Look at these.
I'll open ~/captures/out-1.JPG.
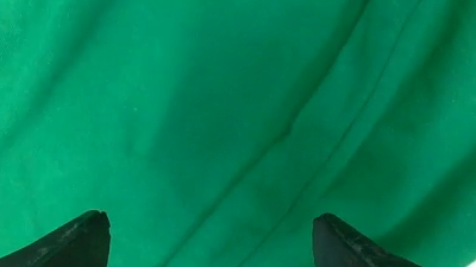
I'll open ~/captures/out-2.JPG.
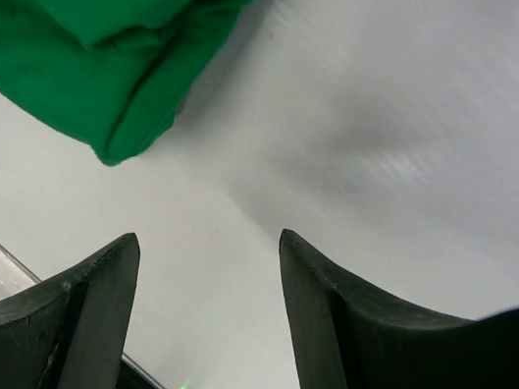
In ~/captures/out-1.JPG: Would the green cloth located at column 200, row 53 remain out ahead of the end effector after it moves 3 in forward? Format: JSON {"answer": false}
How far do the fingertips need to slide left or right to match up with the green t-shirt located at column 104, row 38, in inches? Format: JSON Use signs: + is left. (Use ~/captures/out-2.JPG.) {"left_in": 1.3}
